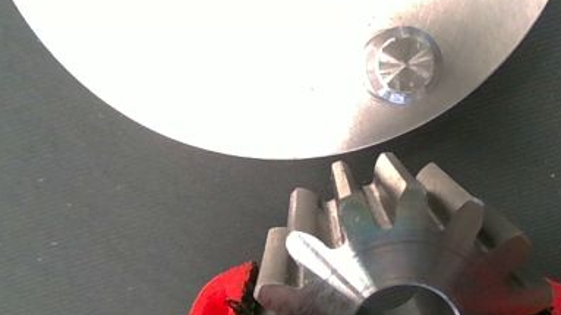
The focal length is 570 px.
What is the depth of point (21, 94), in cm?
13.6
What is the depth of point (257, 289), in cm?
8.1
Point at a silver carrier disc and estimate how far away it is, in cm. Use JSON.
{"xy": [233, 56], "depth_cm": 12.9}
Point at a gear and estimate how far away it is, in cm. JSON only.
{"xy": [393, 292], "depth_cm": 7.9}
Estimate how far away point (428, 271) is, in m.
0.077
